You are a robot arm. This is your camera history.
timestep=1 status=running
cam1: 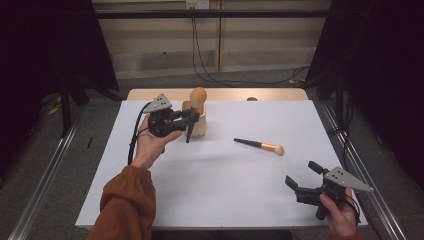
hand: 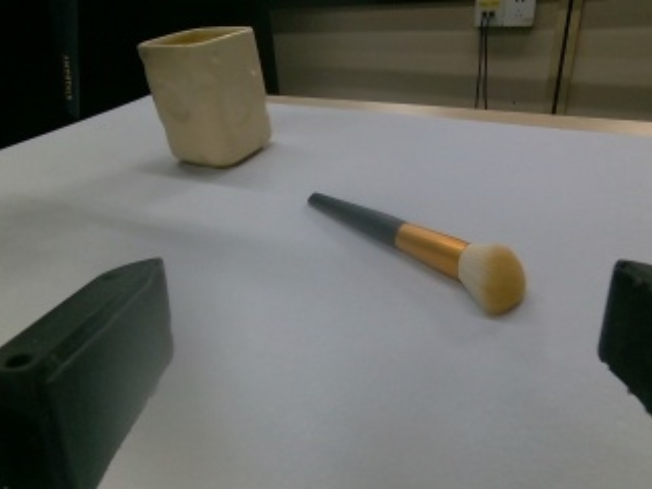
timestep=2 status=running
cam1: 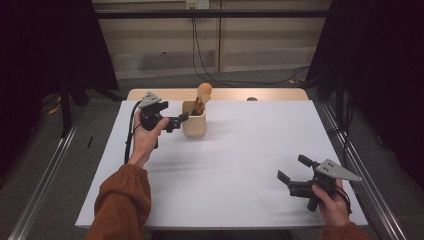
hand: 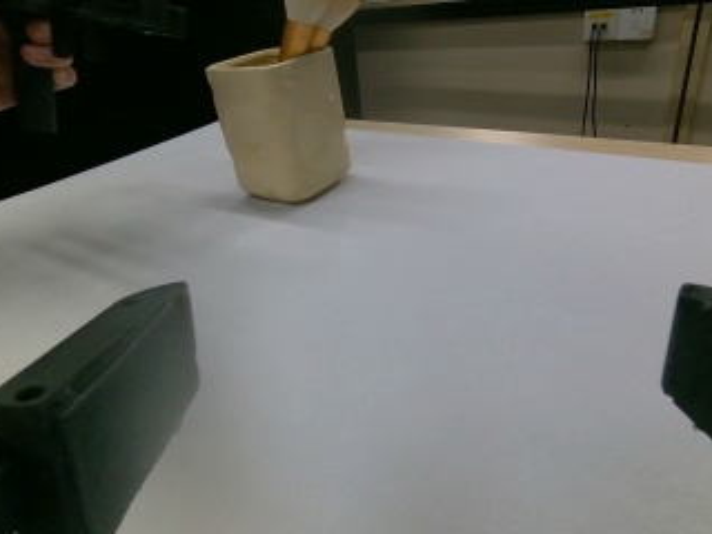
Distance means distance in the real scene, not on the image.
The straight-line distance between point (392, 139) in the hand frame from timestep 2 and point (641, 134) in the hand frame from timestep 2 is 44 in.
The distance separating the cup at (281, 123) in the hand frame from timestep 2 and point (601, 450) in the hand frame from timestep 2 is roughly 12 in.
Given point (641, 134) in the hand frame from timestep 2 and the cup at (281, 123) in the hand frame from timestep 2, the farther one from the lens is point (641, 134) in the hand frame from timestep 2.
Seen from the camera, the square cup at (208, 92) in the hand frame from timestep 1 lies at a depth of 15 in.
